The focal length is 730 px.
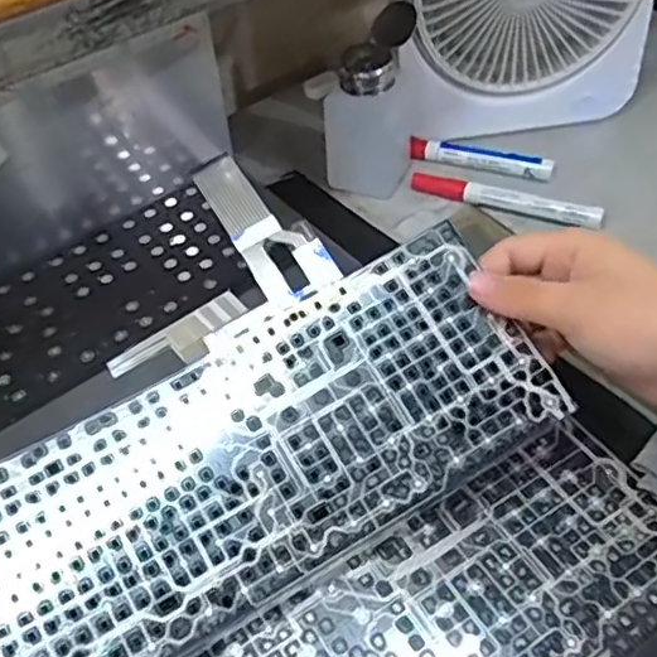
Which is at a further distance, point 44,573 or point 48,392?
point 48,392

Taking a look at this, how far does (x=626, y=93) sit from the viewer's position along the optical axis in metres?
0.601

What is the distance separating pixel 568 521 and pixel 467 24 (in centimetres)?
37.0

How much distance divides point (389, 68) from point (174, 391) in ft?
0.925

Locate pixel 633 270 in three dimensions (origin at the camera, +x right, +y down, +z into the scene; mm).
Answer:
(148, -28, 358)

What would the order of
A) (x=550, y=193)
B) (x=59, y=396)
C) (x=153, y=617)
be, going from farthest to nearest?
(x=550, y=193), (x=59, y=396), (x=153, y=617)

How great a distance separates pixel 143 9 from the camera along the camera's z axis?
302 mm

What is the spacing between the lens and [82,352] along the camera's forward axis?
0.472m

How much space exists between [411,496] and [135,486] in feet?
0.446

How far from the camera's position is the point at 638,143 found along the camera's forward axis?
59.7 cm

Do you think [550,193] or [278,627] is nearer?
[278,627]

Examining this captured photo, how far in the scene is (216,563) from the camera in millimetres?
343

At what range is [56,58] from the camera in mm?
293

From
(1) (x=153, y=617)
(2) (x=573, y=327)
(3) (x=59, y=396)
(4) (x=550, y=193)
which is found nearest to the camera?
(1) (x=153, y=617)

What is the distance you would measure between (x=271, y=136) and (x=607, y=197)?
0.278m

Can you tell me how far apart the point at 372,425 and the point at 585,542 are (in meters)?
0.120

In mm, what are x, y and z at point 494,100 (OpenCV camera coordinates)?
(132, -181, 584)

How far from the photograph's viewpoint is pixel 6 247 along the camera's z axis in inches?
21.65

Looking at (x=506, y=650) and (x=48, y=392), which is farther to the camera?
(x=48, y=392)

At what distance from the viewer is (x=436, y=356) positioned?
1.257 ft

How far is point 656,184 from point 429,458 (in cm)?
33.7

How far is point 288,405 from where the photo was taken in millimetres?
375

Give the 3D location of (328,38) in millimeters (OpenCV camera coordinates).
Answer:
(0, -294, 742)
